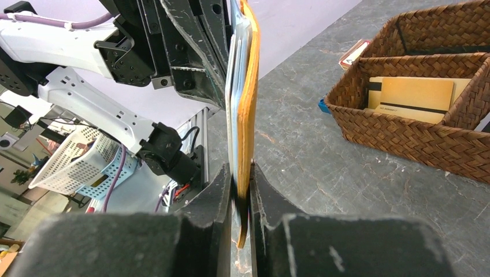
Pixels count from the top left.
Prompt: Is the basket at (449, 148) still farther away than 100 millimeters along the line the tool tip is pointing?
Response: No.

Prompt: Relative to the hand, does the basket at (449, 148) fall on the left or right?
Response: Right.

